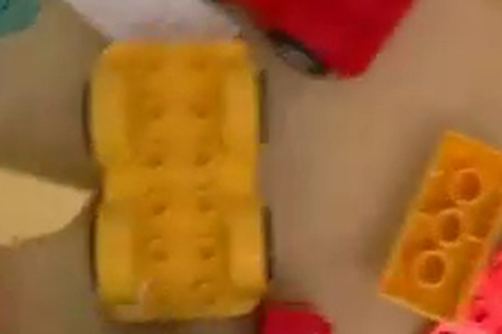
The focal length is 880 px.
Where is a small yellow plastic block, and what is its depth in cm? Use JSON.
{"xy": [469, 182], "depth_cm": 32.1}
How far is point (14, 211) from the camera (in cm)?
28.9
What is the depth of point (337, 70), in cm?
31.6
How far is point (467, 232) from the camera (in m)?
0.316
